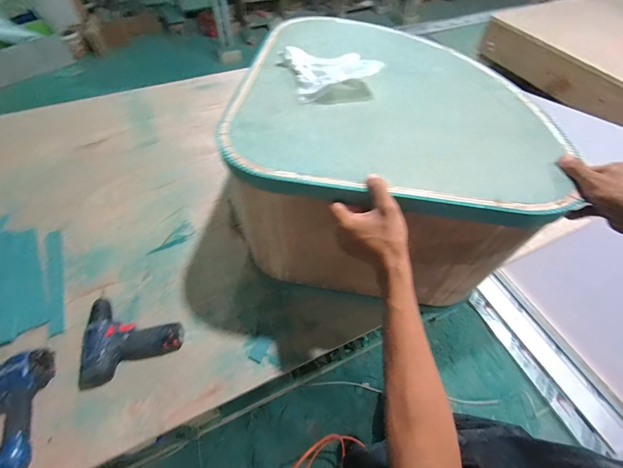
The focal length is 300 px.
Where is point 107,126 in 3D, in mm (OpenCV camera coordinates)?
(-734, -386, 1062)

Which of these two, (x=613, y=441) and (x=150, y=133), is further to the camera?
(x=613, y=441)

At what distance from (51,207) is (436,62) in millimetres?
1046

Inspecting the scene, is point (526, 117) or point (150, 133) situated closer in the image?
point (526, 117)

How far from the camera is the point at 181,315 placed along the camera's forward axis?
67.1cm

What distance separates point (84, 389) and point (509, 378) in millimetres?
1570

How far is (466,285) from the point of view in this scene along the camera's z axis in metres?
0.580

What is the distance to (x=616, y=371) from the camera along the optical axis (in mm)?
1265

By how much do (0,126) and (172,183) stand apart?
62.0 centimetres

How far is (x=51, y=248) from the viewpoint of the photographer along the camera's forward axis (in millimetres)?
770

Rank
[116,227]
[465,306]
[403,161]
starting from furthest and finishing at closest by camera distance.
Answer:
1. [465,306]
2. [116,227]
3. [403,161]

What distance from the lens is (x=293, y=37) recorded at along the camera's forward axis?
661 millimetres

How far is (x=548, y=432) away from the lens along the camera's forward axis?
120.3 cm

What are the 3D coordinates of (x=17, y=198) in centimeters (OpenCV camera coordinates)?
(-86.0, -10.4, 86.7)

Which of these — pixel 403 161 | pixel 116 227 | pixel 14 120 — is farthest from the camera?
pixel 14 120

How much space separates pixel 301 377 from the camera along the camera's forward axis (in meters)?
1.228

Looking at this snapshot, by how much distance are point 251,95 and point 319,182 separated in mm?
244

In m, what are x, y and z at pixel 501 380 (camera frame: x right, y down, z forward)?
(0.857, 0.657, 1.334)

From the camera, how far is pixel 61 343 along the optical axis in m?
0.611

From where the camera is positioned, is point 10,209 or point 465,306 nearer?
point 10,209

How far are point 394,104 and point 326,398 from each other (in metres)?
1.242

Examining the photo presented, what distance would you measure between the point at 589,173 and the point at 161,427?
0.807 meters

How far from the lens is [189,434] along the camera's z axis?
105.4cm
